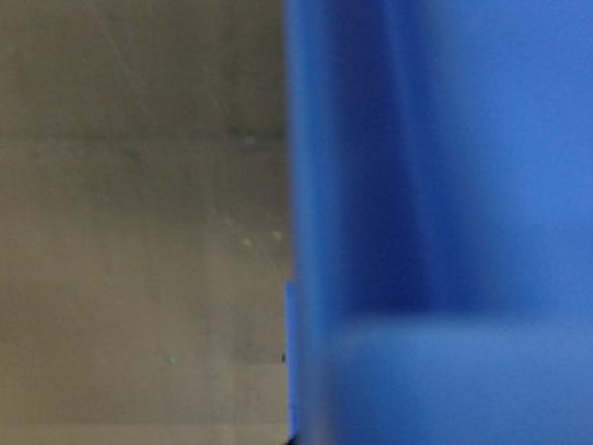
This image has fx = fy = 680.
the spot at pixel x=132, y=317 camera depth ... 33.2 centimetres.
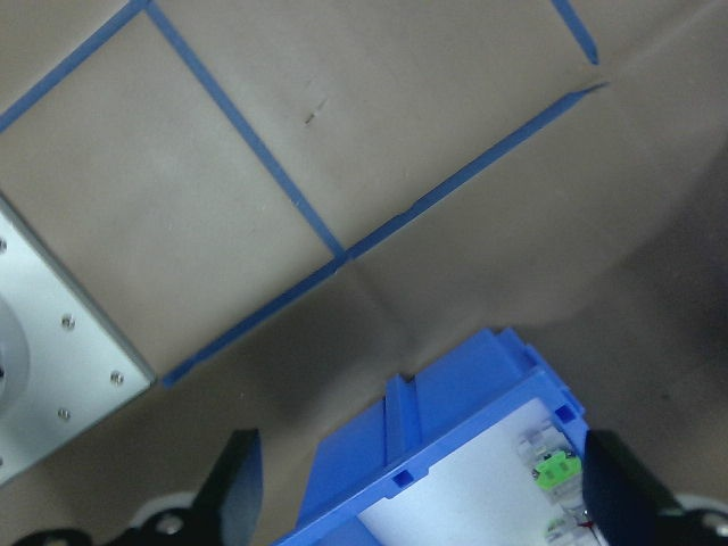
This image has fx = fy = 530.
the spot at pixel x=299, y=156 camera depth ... 38.5 centimetres.
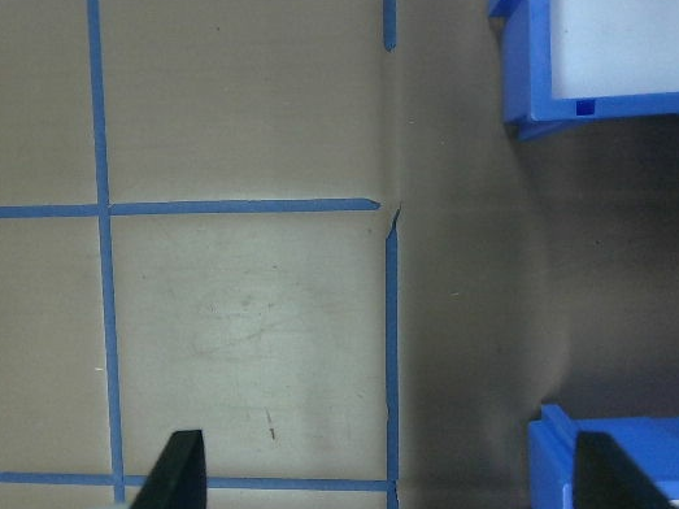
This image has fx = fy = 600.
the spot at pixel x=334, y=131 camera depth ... 47.8 centimetres.
